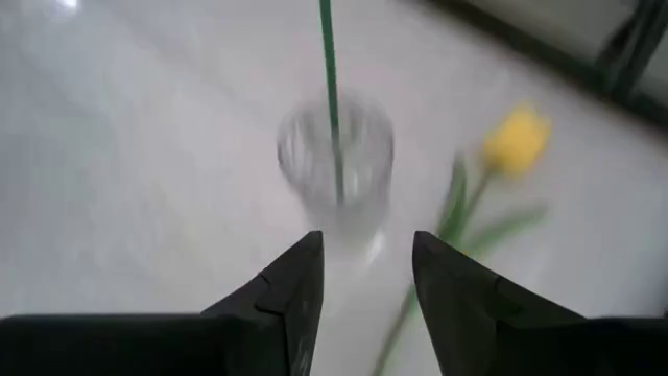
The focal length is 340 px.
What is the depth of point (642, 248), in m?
0.23
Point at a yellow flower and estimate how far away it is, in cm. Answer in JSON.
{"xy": [516, 141], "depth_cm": 24.1}
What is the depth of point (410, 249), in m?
0.24
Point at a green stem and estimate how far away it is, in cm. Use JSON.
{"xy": [409, 304], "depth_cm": 22.8}
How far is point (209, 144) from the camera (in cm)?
29.5
